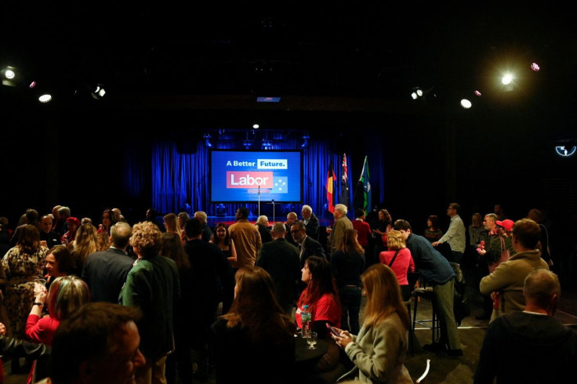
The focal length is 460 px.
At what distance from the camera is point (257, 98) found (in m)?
10.2

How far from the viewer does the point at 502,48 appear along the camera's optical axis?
23.5 ft

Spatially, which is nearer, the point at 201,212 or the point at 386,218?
the point at 201,212

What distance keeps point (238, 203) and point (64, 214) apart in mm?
8847

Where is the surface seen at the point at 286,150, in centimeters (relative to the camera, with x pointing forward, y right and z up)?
(1611, -7, 145)

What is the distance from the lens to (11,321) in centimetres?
423

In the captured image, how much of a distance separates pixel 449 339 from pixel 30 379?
3.94m

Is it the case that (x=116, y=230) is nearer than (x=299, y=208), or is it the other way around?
(x=116, y=230)

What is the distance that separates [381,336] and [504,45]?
20.4 ft

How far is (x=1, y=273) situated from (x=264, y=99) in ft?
23.7

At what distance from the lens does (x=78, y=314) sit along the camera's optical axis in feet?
3.67

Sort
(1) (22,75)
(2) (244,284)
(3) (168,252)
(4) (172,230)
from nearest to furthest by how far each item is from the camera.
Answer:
(2) (244,284) < (3) (168,252) < (4) (172,230) < (1) (22,75)

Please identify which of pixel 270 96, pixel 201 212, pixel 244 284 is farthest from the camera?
pixel 270 96

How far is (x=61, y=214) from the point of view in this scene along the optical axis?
7.21m

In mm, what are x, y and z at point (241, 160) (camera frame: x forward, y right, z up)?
(15789, -1640, 1098)

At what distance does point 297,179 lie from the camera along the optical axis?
16.1 metres

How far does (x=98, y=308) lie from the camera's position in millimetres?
1146

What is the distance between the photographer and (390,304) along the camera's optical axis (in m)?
2.49

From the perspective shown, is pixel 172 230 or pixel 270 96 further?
pixel 270 96

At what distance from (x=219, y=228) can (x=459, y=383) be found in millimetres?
3234

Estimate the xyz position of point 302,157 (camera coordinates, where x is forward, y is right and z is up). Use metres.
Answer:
(16.17, 0.49, 1.21)

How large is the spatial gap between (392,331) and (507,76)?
6.68m

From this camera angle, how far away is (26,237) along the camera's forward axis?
4098mm
